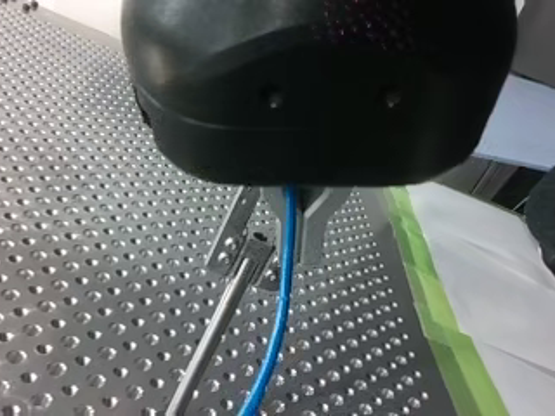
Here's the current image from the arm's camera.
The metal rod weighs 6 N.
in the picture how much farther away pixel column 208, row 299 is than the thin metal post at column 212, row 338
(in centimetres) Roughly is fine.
About 13 centimetres.
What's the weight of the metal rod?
6 N
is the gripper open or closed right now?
Can't tell, as no gripper jaws are clearly visible in this view.
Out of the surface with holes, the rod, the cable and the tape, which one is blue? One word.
Cable
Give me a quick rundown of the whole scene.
A rounded black housing fills the top of the view, above a grey metal surface covered in a grid of holes. A thin metal rod and a blue cable run from under the housing toward the bottom edge. Green tape lines the right side of the surface, with white sheet-like material beyond it.
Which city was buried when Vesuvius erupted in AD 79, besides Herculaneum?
Pompeii was buried by that eruption.
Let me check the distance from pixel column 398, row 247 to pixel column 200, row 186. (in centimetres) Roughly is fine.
The distance is about 22 centimetres.
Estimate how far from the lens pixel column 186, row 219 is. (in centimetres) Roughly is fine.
About 43 centimetres.
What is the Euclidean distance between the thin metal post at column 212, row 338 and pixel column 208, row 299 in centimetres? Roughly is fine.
About 14 centimetres, straight-line.
